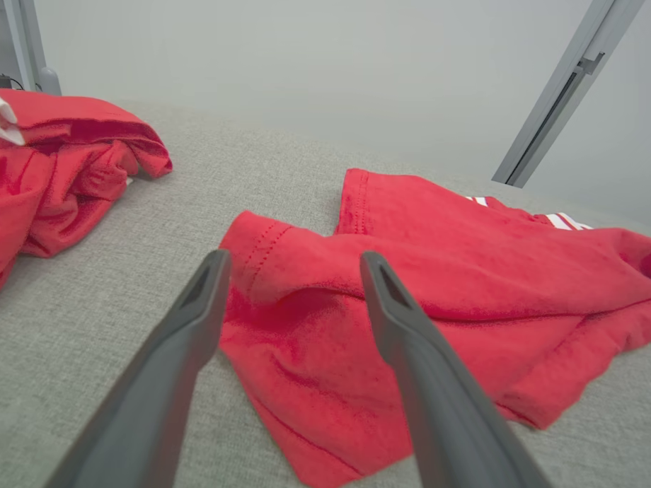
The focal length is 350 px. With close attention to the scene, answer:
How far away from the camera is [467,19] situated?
54.9cm

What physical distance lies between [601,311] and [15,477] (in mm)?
279

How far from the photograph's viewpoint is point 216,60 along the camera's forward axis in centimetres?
64.2

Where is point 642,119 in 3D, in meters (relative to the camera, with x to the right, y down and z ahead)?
(0.545, -0.214, 0.596)

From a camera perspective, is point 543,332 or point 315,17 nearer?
point 543,332

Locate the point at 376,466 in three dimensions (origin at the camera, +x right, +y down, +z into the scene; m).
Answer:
(0.019, 0.081, 0.128)

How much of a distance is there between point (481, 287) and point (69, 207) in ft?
0.71

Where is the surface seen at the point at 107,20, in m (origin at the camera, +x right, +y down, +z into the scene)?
(-0.418, -0.432, 0.623)

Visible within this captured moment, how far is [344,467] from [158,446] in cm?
9.4

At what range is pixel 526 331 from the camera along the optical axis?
17.1 centimetres

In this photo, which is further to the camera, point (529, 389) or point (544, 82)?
point (544, 82)

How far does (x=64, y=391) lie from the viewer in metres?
0.13

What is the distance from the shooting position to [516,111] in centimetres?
62.5

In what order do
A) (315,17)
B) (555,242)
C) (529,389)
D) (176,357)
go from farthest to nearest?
(315,17) → (555,242) → (529,389) → (176,357)

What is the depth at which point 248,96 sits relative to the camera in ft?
2.22

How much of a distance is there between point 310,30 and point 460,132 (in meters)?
0.33

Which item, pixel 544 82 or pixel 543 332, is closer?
pixel 543 332

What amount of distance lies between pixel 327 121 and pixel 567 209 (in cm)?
45.8

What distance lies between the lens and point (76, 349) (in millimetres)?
145

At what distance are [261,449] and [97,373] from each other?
0.07m

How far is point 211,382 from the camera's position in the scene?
147 mm

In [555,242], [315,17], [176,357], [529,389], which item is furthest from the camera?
[315,17]

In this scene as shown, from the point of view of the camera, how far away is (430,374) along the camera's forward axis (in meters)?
0.07
